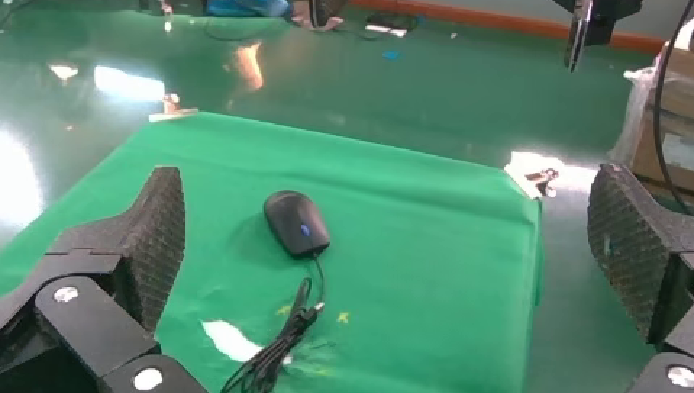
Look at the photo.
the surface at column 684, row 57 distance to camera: 177 cm
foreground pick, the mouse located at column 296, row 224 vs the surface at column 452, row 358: the surface at column 452, row 358
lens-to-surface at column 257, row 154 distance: 91 cm
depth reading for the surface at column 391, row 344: 65 cm
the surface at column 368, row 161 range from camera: 91 cm
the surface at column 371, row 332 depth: 67 cm
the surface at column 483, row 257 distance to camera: 76 cm
